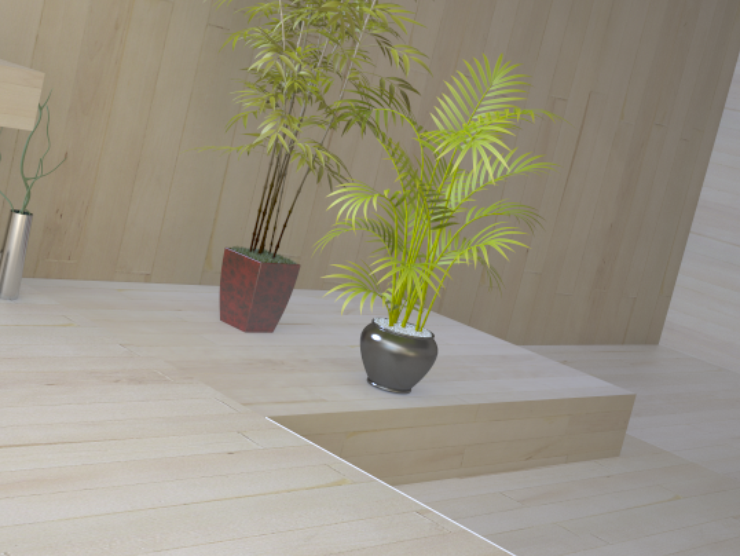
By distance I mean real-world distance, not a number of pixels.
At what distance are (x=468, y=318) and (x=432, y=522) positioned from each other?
3492 mm

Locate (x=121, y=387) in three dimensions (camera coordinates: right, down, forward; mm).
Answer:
(-684, 302, 3335)

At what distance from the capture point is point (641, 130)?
23.3ft

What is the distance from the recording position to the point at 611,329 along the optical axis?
24.6ft

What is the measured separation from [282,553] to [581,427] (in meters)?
2.41

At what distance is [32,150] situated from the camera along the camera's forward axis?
4168 millimetres

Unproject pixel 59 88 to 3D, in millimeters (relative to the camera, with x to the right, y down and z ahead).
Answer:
(-1089, -663, 4177)

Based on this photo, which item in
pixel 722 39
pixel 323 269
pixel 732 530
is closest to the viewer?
pixel 732 530

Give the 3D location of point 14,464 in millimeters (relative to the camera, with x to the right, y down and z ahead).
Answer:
(-768, 404, 2607)

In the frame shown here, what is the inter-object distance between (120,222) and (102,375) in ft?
4.13

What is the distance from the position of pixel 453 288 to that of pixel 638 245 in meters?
1.74

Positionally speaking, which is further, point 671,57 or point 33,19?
point 671,57

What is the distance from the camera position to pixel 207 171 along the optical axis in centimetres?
479

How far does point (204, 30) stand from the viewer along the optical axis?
15.0ft

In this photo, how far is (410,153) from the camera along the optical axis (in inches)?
223

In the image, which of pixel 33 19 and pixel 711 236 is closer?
pixel 33 19

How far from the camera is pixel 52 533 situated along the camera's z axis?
233 centimetres

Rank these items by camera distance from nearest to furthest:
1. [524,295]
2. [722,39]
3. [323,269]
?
[323,269]
[524,295]
[722,39]

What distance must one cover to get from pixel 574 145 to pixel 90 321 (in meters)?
3.49

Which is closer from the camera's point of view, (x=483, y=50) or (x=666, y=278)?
(x=483, y=50)

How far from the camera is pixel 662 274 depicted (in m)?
7.78

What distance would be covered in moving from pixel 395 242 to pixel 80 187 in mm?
1227

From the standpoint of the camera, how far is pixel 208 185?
4.82 m
